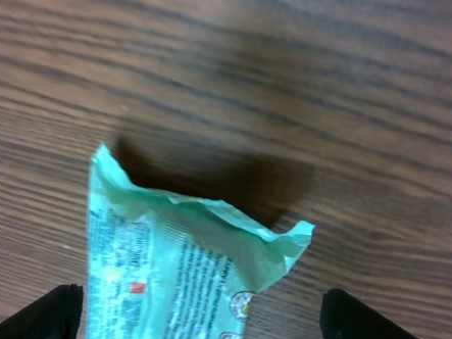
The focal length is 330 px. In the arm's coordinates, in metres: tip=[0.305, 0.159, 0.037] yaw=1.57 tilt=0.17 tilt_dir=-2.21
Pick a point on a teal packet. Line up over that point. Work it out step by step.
Teal packet: at (183, 259)
Spot straight below the gripper: (209, 267)
Error right in the picture ≈ -0.009 m
Error up in the picture ≈ 0.001 m
Picture right, in the arm's axes = (cos(yaw), sin(yaw)) = (cos(1.57), sin(1.57)) = (0.001, 1.000)
Picture up, in the arm's axes = (-sin(yaw), cos(yaw)) = (-1.000, 0.001)
Move = error right × picture right + error up × picture up = -0.009 × (0.001, 1.000) + 0.001 × (-1.000, 0.001) = (-0.001, -0.009) m
New position = tip + move = (0.305, 0.159) + (-0.001, -0.009) = (0.304, 0.150) m
Length of the move = √((-0.001)² + (-0.009)²) = 0.009 m
Lined up to begin with (within 0.02 m)? 0.009 < 0.02, so yes
